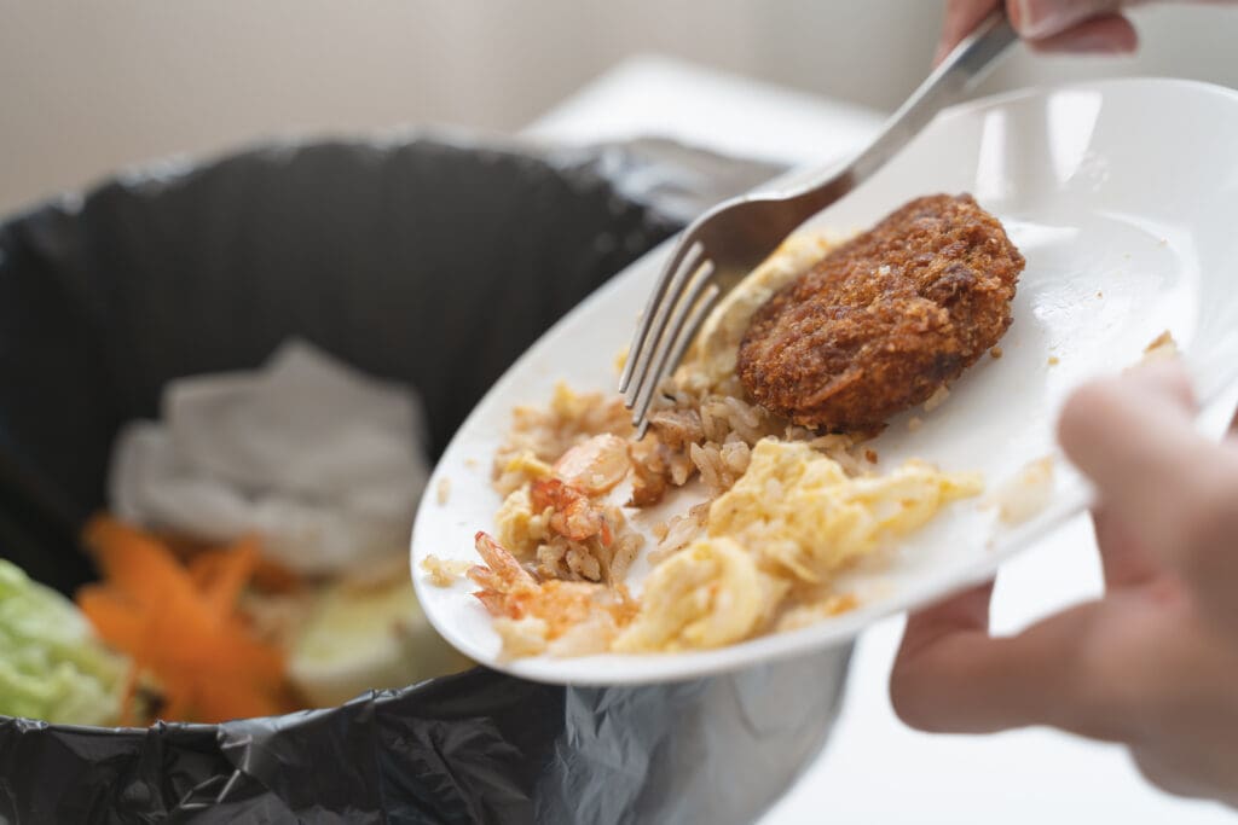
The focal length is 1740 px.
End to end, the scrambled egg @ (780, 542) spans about 8.9cm.
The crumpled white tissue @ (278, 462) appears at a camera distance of 74.9cm.
